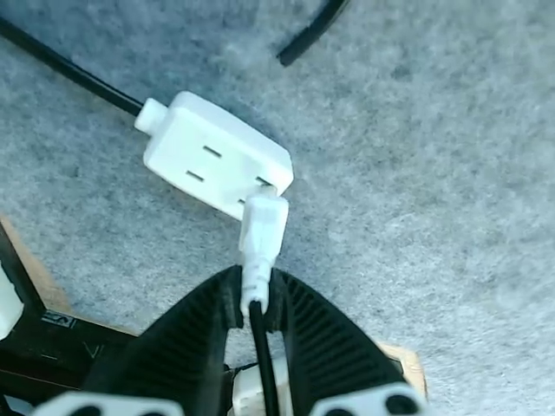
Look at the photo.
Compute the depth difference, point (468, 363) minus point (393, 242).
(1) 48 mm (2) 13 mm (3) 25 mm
1
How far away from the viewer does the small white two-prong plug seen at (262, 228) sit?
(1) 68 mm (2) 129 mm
2
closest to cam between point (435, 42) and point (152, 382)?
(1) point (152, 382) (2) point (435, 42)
1
